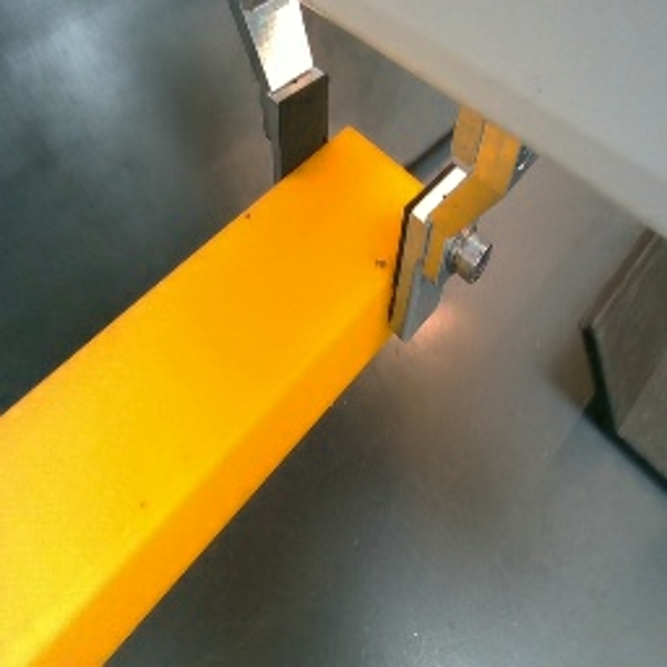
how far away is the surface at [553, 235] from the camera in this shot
9.0 in

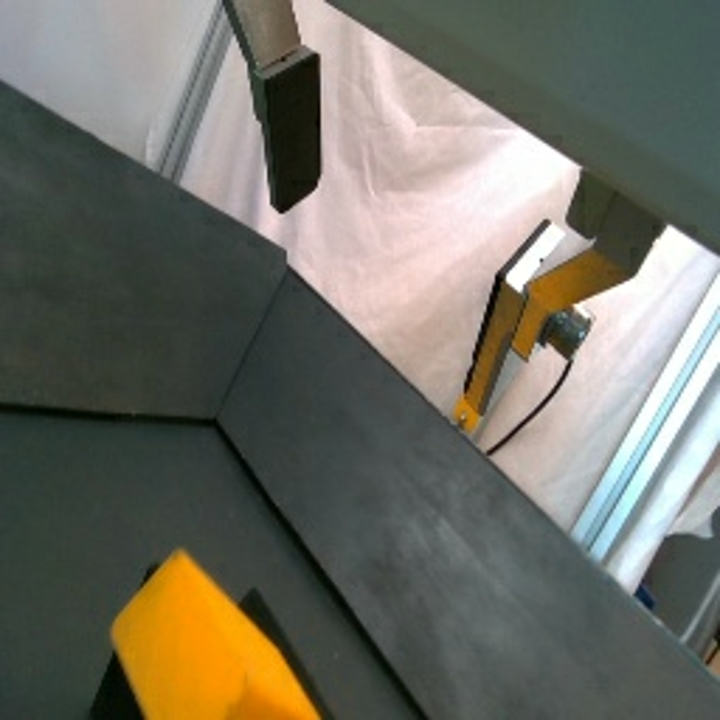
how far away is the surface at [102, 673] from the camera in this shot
9.8 in

